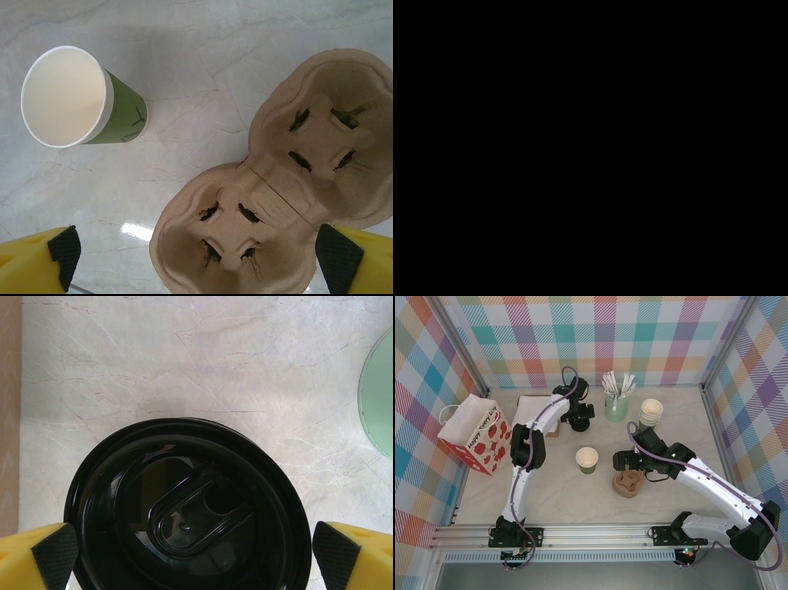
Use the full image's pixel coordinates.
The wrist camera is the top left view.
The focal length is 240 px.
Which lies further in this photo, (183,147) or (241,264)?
(183,147)

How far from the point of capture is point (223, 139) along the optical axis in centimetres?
27.3

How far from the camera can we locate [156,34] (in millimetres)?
303

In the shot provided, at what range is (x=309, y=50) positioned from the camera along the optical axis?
0.829 ft

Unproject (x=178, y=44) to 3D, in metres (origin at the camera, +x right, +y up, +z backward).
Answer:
(-0.019, 0.127, -0.294)

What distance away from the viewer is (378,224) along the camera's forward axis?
22.8cm

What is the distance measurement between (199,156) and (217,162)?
2.1cm

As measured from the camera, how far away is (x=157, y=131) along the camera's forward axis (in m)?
0.296

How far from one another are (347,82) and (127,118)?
187 millimetres

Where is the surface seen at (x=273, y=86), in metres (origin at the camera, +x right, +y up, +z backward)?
(0.087, 0.067, -0.261)

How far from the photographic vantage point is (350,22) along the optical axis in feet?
0.801

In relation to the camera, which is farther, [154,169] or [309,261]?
[154,169]

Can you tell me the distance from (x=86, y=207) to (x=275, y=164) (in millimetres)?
259

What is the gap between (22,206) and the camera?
0.347 meters

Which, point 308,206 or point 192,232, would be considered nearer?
point 308,206

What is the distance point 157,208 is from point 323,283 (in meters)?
0.192

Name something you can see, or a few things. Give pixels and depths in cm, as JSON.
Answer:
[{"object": "brown pulp cup carrier", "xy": [264, 184], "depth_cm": 16.2}, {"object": "single lidless green cup", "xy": [120, 113], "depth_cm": 21.9}]

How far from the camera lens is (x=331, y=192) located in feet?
0.591
